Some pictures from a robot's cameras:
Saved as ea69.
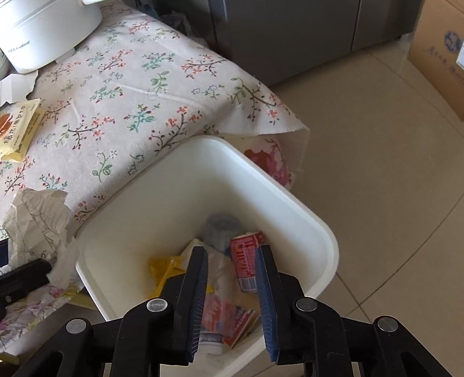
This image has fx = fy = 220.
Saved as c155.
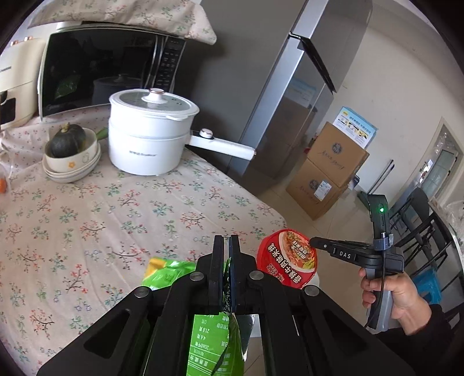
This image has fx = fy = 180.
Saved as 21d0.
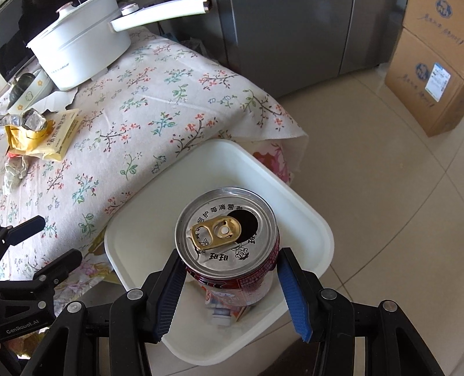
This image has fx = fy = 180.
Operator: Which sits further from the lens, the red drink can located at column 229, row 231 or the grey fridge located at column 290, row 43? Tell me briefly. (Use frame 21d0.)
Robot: Farther: the grey fridge
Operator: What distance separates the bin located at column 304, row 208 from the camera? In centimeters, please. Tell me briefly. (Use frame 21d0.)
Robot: Around 23.2 cm.
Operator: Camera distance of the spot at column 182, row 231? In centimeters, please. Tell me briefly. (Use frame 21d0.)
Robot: Its depth is about 10.1 cm.
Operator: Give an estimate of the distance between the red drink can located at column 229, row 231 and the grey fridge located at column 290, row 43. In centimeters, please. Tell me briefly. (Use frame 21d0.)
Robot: It's about 56.1 cm.
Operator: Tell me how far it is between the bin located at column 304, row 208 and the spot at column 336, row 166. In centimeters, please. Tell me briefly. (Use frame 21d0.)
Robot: That's roughly 38.1 cm.
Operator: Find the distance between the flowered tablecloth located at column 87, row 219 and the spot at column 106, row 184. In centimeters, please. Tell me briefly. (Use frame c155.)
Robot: That's roughly 11.0 cm.
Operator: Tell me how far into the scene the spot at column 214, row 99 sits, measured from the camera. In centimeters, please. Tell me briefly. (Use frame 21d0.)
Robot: It's about 25.0 cm away.
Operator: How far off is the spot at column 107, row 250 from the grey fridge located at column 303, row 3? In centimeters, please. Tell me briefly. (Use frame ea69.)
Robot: Roughly 60.7 cm in a straight line.
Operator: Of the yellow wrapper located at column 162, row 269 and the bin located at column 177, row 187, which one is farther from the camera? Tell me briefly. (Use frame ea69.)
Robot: Probably the yellow wrapper.
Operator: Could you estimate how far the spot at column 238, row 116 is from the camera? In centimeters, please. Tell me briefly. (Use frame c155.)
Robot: 60.2 cm from the camera.
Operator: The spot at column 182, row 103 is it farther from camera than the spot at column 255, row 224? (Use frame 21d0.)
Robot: Yes
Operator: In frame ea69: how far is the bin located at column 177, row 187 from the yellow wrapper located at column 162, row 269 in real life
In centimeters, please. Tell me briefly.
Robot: Estimated: 15.3 cm.
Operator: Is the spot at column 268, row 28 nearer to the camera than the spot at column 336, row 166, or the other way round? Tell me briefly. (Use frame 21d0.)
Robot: The spot at column 268, row 28.
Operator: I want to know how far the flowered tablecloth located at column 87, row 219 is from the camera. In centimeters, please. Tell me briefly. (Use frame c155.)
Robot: It's 27.2 cm away.
